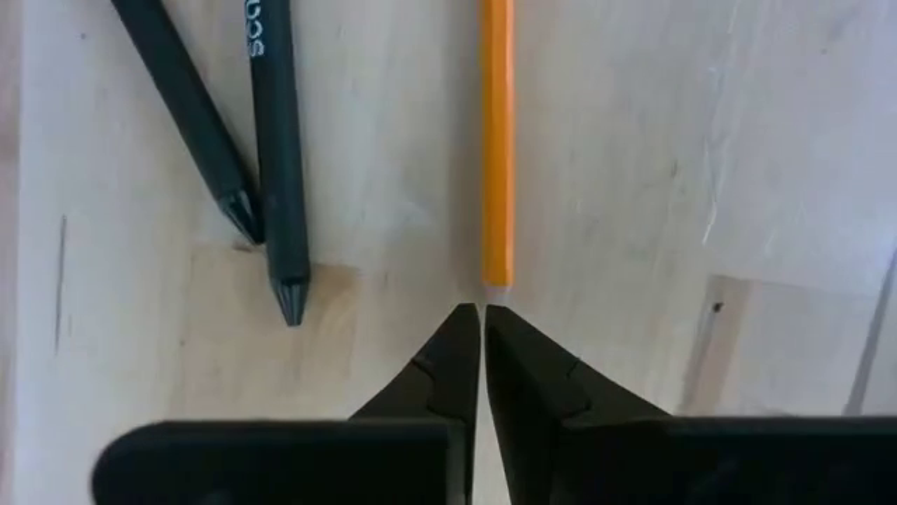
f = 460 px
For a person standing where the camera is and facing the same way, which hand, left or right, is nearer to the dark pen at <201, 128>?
left
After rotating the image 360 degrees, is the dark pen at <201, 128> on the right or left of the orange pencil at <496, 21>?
left
